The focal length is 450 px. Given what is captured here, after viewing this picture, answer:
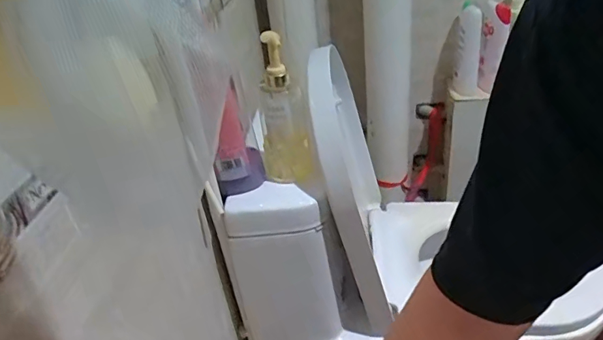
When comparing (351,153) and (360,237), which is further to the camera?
(360,237)

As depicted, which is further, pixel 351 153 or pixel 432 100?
pixel 432 100

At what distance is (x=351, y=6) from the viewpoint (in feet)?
3.44

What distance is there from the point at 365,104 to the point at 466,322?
0.87 metres

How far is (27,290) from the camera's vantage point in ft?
1.10

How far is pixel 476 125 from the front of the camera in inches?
42.47

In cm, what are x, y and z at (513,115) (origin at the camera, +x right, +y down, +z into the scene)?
(13.4, -3.4, 28.7)

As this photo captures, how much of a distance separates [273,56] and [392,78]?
23.11 inches

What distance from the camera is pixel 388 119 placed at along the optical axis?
1.19 m

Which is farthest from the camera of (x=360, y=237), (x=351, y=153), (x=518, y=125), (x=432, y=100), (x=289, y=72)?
(x=432, y=100)

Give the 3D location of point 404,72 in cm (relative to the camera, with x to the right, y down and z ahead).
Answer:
(25.8, -24.4, 113.5)

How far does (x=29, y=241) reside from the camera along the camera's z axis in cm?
33.1

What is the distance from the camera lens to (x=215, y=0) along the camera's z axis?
762 mm

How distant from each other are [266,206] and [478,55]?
2.239ft

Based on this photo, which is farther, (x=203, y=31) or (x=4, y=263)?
(x=203, y=31)

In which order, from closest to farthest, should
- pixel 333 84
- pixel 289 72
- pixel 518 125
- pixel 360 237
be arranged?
pixel 518 125 < pixel 289 72 < pixel 333 84 < pixel 360 237

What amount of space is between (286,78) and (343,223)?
0.46 metres

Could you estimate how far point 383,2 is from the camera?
3.295 ft

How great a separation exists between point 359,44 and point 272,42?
0.53 metres

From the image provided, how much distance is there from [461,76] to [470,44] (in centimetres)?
7.4

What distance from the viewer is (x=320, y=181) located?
752 millimetres

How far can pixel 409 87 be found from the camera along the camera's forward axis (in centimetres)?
117.1

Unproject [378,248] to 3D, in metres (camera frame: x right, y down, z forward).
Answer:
(0.172, 0.173, 1.009)
